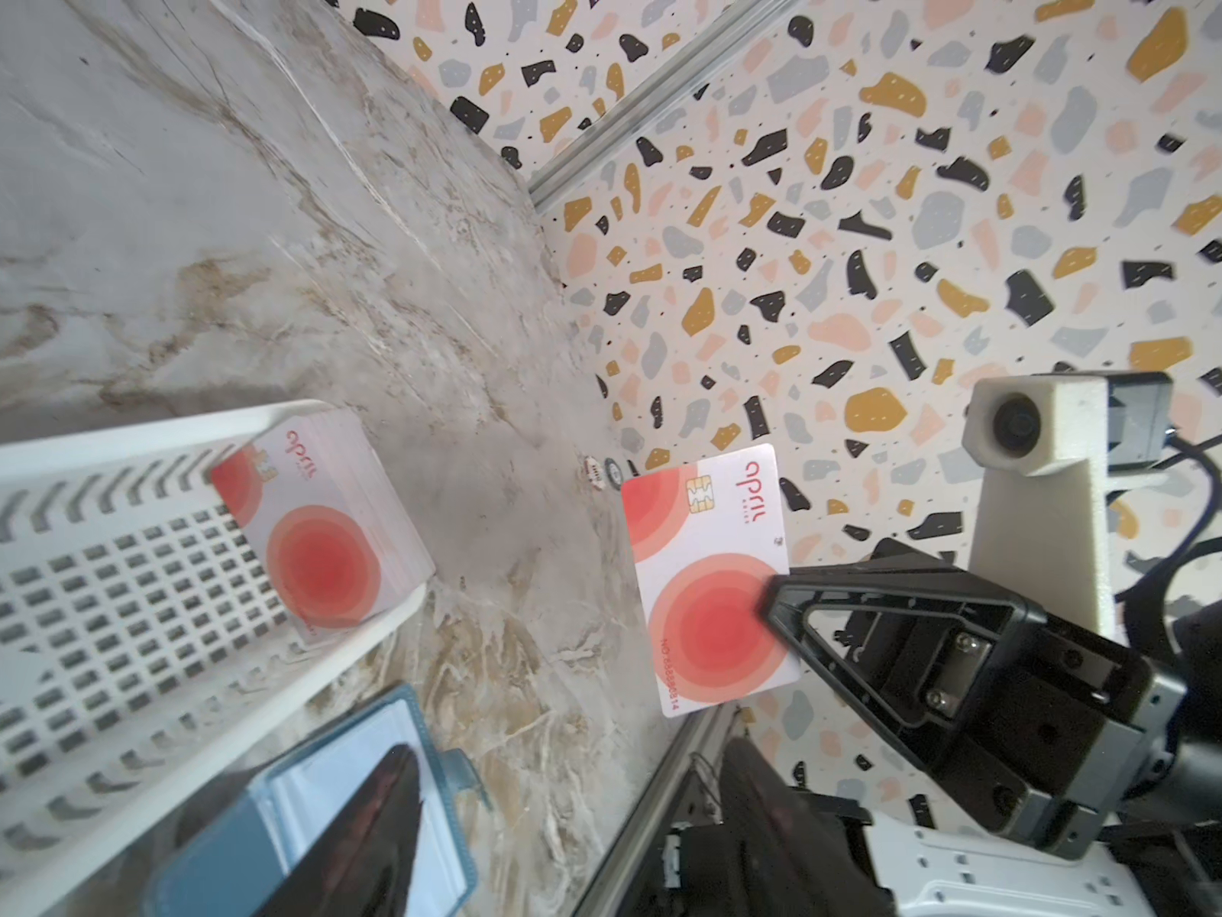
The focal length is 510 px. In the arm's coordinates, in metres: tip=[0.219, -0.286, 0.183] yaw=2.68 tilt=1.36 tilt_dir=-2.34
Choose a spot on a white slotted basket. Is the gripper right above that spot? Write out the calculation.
White slotted basket: at (76, 654)
Going straight down, the gripper lands at: (168, 865)
Error right in the image ≈ -0.044 m
Error up in the image ≈ 0.054 m
Image right, in the arm's axes = (cos(yaw), sin(yaw)) = (cos(2.68), sin(2.68)) = (-0.895, 0.445)
Image up, in the arm's axes = (-sin(yaw), cos(yaw)) = (-0.445, -0.895)
Move = error right * image right + error up * image up = -0.044 * (-0.895, 0.445) + 0.054 * (-0.445, -0.895) = (0.015, -0.068) m
Goal = tip + move = (0.219, -0.286) + (0.015, -0.068) = (0.234, -0.354) m
Distance to move = sqrt(0.015^2 + (-0.068)^2) = 0.070 m
Lined up (within 0.02 m)? 0.070 >= 0.02, so no
